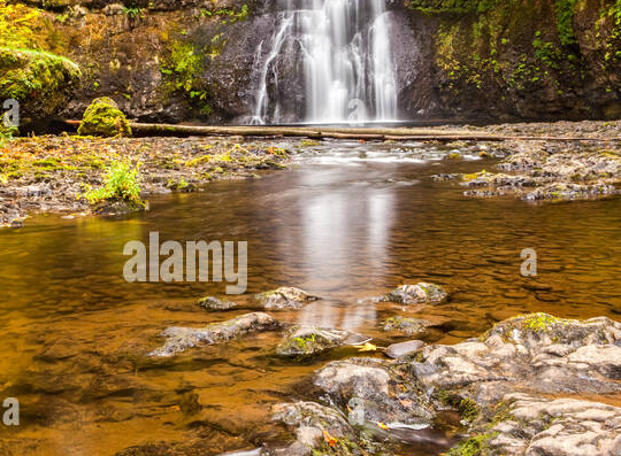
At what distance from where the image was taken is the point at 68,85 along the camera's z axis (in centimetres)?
1885

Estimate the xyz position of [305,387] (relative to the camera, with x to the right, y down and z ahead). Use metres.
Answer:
(-0.05, 0.98, 4.00)

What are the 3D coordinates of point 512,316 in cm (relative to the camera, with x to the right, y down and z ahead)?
(155, 74, 563)

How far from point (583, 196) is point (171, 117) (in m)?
17.9

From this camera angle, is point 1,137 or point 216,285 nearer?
point 216,285

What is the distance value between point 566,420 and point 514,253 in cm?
456

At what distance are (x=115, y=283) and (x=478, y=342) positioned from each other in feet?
11.8

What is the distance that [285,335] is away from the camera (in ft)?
16.3

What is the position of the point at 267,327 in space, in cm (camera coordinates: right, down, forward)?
(-36, 80, 519)

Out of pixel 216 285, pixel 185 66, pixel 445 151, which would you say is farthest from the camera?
pixel 185 66

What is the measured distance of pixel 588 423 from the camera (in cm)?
344

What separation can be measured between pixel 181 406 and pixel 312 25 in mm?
24929

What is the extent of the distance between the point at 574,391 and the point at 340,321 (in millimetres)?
1946

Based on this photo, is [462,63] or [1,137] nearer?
[1,137]

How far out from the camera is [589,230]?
30.3ft

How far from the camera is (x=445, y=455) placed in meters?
3.39

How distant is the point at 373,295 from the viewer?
6298 mm

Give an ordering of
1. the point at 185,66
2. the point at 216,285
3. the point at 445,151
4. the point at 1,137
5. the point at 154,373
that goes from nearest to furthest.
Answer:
the point at 154,373
the point at 216,285
the point at 1,137
the point at 445,151
the point at 185,66

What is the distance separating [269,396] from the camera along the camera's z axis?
3.85 m

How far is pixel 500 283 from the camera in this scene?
21.8 ft

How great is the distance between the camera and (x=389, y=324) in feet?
17.6

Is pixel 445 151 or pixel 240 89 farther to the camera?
pixel 240 89

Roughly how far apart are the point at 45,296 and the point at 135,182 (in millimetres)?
5560
